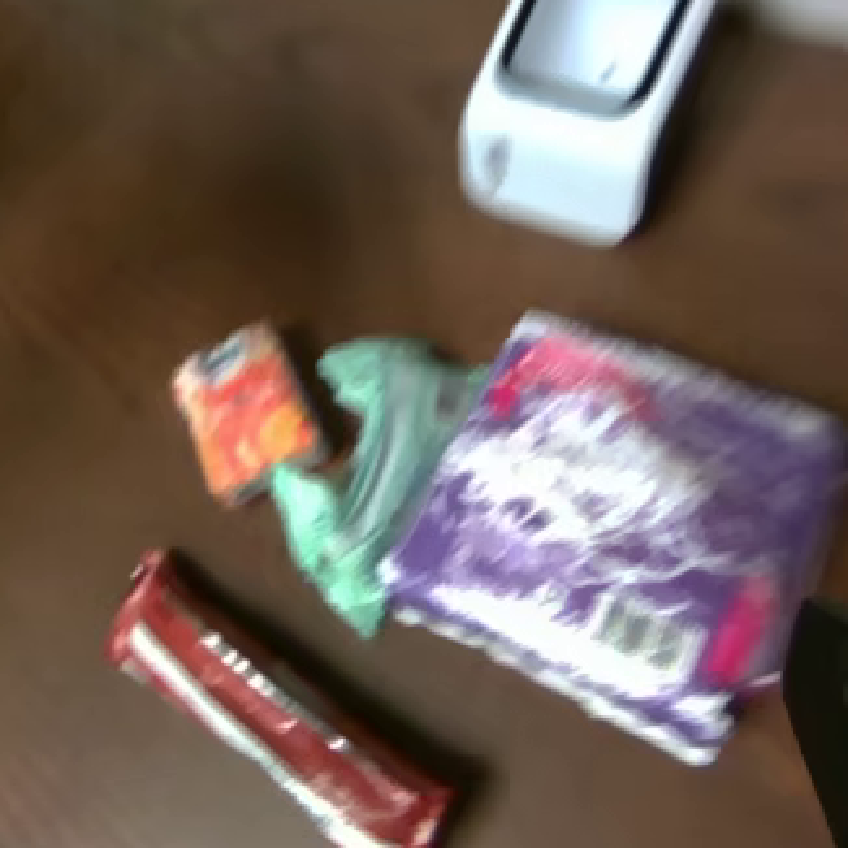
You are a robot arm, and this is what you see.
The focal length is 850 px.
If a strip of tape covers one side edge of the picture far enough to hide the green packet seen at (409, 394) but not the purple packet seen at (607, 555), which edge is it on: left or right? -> left
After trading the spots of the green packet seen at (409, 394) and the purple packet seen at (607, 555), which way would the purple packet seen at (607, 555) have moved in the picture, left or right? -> left
